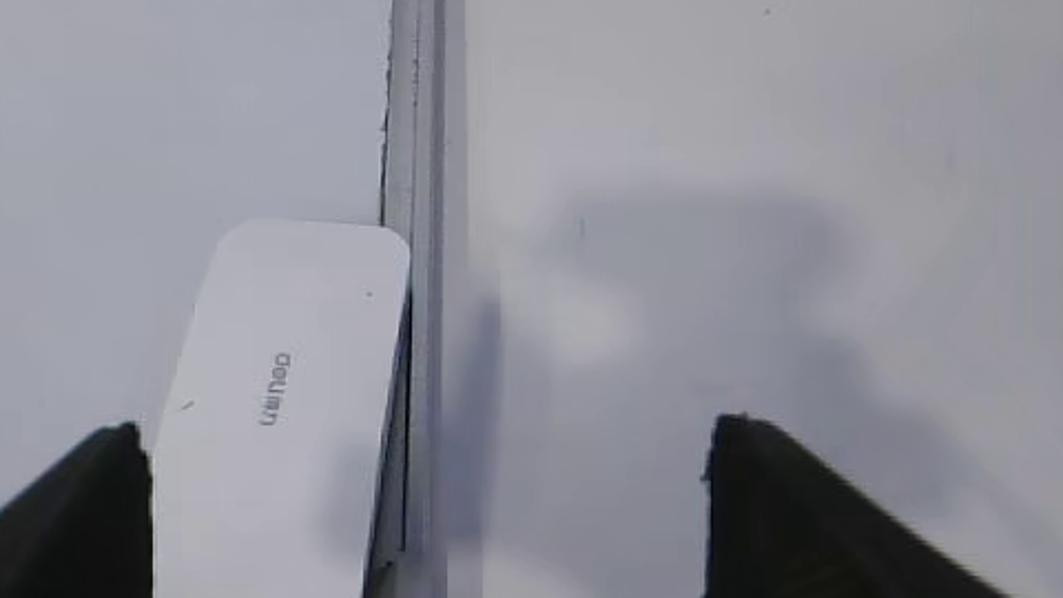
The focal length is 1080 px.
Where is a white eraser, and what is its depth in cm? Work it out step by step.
Location: (269, 448)
Edges: (163, 419), (382, 450)
Span in the image = √((382 − 163)² + (450 − 419)²) = 221 px
Real span ≈ 6.2 cm
Depth = focal length × real span ÷ span in the image = 1080 × 6.2 ÷ 221 = 30.3 cm
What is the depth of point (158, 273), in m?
0.359
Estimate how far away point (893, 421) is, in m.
0.331
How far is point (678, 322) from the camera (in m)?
0.353
